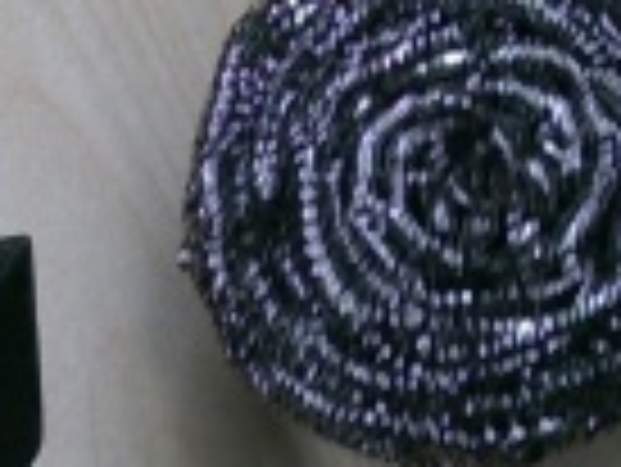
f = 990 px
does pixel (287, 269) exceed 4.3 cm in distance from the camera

yes

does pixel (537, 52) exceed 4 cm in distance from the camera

yes

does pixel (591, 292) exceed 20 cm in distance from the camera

no

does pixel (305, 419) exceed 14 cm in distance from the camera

no

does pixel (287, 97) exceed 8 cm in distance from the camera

yes

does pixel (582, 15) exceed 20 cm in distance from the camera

no

